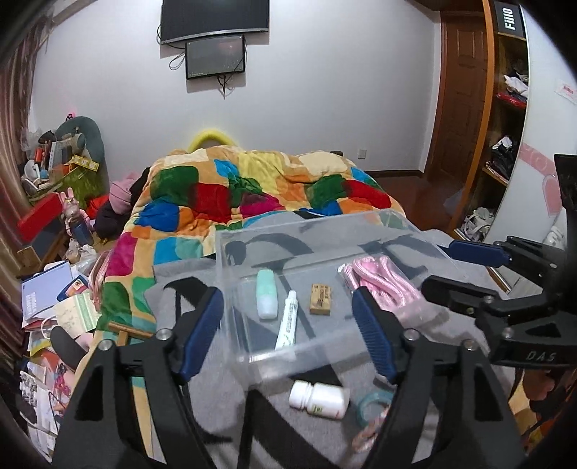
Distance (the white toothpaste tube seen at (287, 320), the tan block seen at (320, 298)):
2.0 inches.
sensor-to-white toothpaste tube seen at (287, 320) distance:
8.8 inches.
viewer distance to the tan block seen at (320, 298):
9.9 inches.
